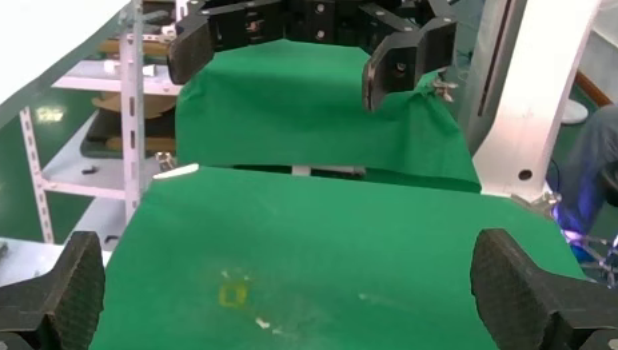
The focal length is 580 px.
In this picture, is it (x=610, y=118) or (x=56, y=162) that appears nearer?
(x=56, y=162)

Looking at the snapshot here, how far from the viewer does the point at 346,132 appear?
1389mm

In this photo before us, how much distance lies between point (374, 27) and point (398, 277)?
0.459 metres

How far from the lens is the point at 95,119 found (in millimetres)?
2011

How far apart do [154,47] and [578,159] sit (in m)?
1.522

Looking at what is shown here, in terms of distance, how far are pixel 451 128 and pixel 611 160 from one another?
0.971 m

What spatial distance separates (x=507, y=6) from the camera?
1788 mm

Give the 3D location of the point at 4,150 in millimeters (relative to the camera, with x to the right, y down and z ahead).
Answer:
(-1372, -114, 2491)

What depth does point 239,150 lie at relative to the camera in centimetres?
139.7

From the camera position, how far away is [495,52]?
185.9 centimetres

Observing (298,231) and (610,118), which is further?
(610,118)

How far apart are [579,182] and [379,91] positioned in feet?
6.950

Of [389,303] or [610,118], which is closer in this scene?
[389,303]

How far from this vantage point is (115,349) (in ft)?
1.872

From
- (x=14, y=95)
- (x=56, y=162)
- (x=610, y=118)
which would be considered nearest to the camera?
(x=14, y=95)

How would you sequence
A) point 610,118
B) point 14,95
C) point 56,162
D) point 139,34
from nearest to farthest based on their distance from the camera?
1. point 14,95
2. point 139,34
3. point 56,162
4. point 610,118

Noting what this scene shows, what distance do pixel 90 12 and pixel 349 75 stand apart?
2.641ft

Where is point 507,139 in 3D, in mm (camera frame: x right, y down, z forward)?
(635, -111, 1967)

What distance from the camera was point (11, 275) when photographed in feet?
2.672

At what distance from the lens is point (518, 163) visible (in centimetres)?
199.1

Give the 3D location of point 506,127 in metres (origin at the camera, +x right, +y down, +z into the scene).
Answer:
(0.624, -0.148, 1.949)

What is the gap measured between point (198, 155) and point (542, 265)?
2.825 feet

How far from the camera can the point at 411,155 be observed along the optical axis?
55.11 inches
